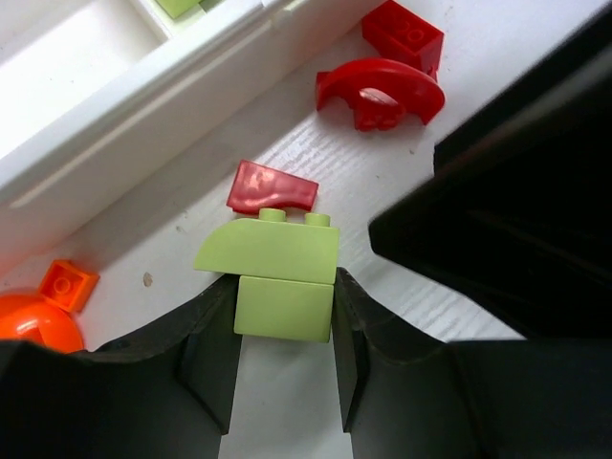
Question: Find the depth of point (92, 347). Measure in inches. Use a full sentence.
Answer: Looking through the camera, point (92, 347) is about 6.0 inches away.

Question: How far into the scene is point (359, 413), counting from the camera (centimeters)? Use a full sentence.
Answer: The estimated depth of point (359, 413) from the camera is 8.0 centimeters.

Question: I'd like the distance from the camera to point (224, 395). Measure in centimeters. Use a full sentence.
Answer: Point (224, 395) lies at roughly 10.5 centimeters from the camera.

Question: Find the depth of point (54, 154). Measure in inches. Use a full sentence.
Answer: From where the picture was taken, point (54, 154) is about 3.8 inches away.

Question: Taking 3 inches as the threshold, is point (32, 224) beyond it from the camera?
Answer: yes

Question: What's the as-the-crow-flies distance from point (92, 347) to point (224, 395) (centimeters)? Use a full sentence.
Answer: The Euclidean distance from point (92, 347) to point (224, 395) measures 8.0 centimeters.

